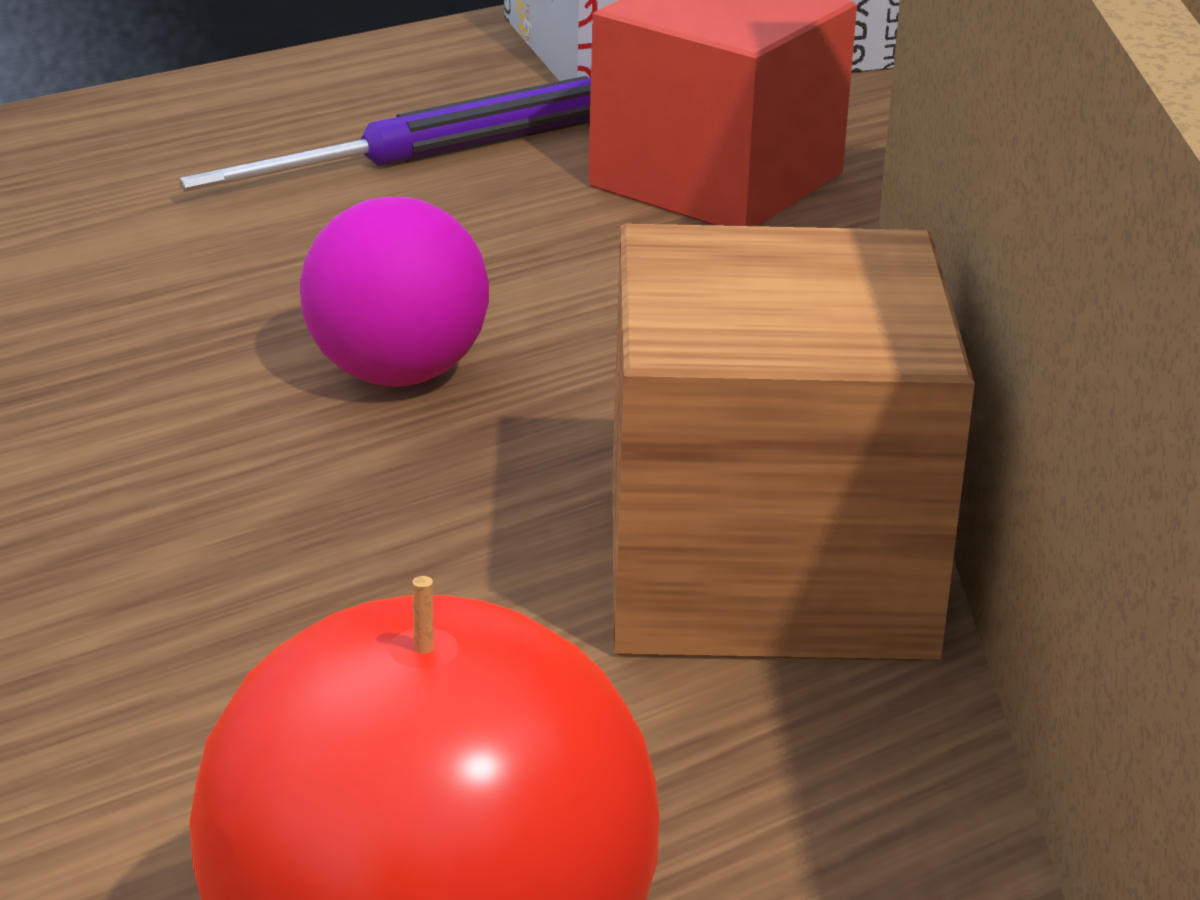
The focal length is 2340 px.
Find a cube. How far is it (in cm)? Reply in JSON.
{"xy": [785, 443], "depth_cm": 37.3}
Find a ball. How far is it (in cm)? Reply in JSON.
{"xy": [394, 291], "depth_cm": 44.9}
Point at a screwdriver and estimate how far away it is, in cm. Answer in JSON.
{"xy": [437, 130], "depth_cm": 56.7}
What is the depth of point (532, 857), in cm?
28.5
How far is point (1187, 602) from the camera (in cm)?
28.5
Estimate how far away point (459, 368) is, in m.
0.481
